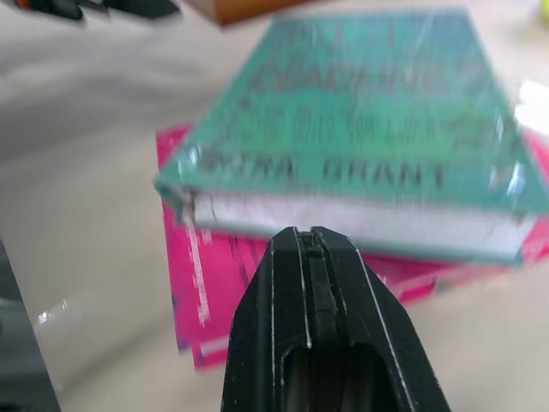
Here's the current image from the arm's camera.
The z-distance from the camera to the spot at pixel (173, 173) is 15.7 cm.
The z-distance from the camera to the spot at pixel (478, 67) is 20.3 cm.
Of the spot at pixel (363, 234) and the spot at pixel (310, 250), the camera is farther from the spot at pixel (363, 234).
The additional distance from the camera to the spot at pixel (429, 43), beyond the spot at pixel (190, 230), is 6.3 cm.
In the real scene, the spot at pixel (478, 67) and the spot at pixel (429, 43) are separated by 4.2 cm, point to point.
In camera coordinates, the spot at pixel (116, 342) has a depth of 15.5 cm.
